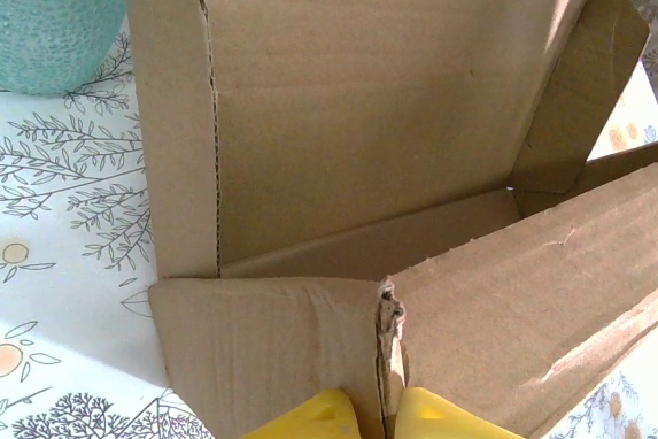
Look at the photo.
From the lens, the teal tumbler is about 6 inches away.
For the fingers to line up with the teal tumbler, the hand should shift 4 inches to the left.
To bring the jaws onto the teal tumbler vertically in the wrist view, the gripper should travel 3 inches up.
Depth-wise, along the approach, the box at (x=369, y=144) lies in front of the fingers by 7 inches.
